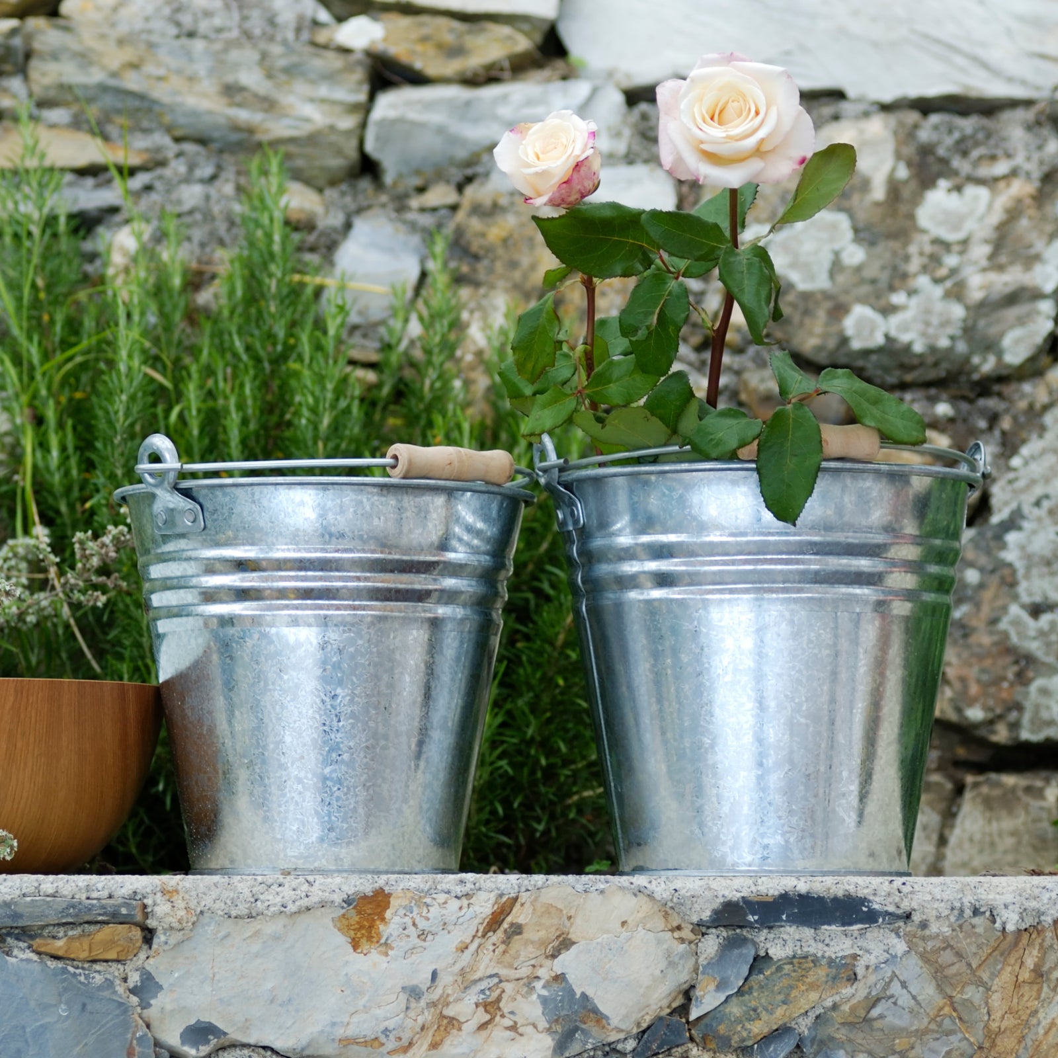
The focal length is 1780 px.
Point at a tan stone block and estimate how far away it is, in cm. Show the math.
Location: (94, 945)
Edges: (33, 949), (142, 941)
Size in pixels = √((142 − 33)² + (949 − 941)²) = 109 px
Actual size ≈ 6.4 cm
Distance = focal length × actual size / size in pixels = 1780 × 6.4 / 109 = 104.5 cm
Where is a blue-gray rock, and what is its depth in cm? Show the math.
Location: (211, 91)
Edges: (30, 56), (363, 120)
Size in pixels = √((363 − 30)² + (120 − 56)²) = 339 px
Actual size ≈ 33.4 cm
Distance = focal length × actual size / size in pixels = 1780 × 33.4 / 339 = 175.4 cm
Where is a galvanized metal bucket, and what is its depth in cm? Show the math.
Location: (763, 654)
Edges: (738, 463), (788, 870)
Size in pixels = √((788 − 738)² + (870 − 463)²) = 410 px
Actual size ≈ 26.8 cm
Distance = focal length × actual size / size in pixels = 1780 × 26.8 / 410 = 116.4 cm
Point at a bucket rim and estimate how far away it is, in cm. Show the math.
Location: (332, 481)
Edges: (116, 490), (535, 496)
Size in pixels = √((535 − 116)² + (496 − 490)²) = 419 px
Actual size ≈ 27.8 cm
Distance = focal length × actual size / size in pixels = 1780 × 27.8 / 419 = 118.1 cm
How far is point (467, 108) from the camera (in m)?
1.763
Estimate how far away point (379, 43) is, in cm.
176.3
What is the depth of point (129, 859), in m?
1.492
